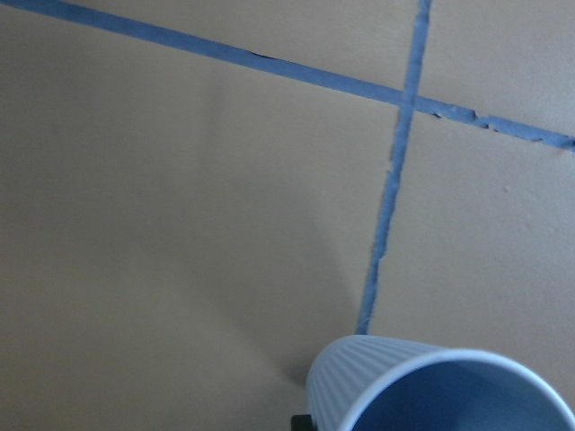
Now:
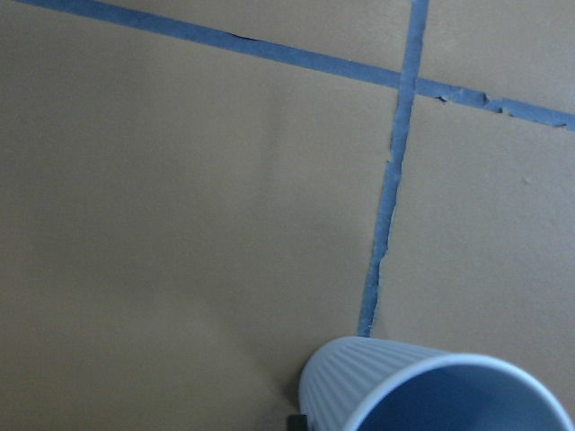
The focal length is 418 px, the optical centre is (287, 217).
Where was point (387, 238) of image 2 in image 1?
[386, 240]
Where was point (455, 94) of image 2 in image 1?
[449, 111]
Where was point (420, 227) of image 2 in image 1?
[415, 230]
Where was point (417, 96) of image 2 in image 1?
[415, 112]
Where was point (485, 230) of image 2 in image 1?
[470, 233]
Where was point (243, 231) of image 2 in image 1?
[260, 233]
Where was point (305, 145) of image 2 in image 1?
[316, 155]
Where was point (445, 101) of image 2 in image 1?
[439, 117]
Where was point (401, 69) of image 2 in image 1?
[402, 88]
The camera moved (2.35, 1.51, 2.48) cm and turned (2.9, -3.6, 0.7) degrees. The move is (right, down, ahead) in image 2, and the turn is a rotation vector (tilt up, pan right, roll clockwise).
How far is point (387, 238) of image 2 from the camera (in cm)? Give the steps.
Match in image 1: (386, 240)
Lens distortion: small
With the camera's turn undone = (386, 240) rotated by (-2.9, 3.6, -0.7) degrees = (415, 260)
Disparity in x = 415 - 387 = 28 px
Pixels from centre = 415 - 287 = 128 px
Depth = (focal length * move right - pixels from centre * move ahead) / disparity = (418 * 2.35 - 128 * 2.48) / 28 = (982.3 - 317.44) / 28 = 664.86 / 28 = 23.7 cm
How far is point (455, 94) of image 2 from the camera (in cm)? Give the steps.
Match in image 1: (449, 111)
Lens distortion: small
With the camera's turn undone = (449, 111) rotated by (-2.9, 3.6, -0.7) degrees = (477, 129)
Disparity in y = 129 - 94 = 35 px
Pixels from centre = 129 - 217 = -88 px
Depth = (focal length * move down - pixels from centre * move ahead) / disparity = (418 * 1.51 - (-88) * 2.48) / 35 = (631.18 - (-218.24)) / 35 = 849.42 / 35 = 24.3 cm
